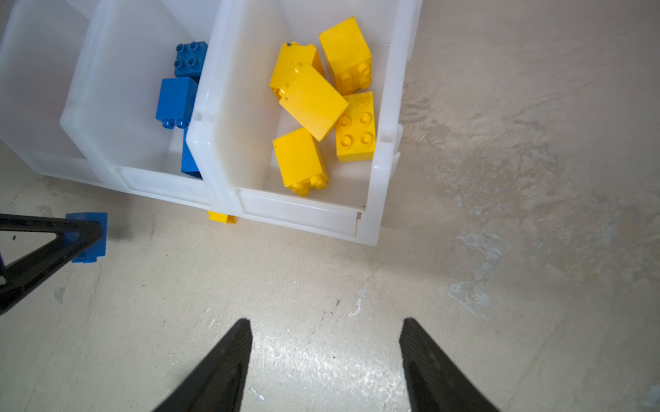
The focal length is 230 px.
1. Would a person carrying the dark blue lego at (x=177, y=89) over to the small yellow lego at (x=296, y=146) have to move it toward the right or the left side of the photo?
right
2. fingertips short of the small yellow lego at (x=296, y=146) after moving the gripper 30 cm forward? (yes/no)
No
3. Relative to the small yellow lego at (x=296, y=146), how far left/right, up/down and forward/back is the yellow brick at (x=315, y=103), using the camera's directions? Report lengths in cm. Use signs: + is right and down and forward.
1.5, -2.4, -1.9
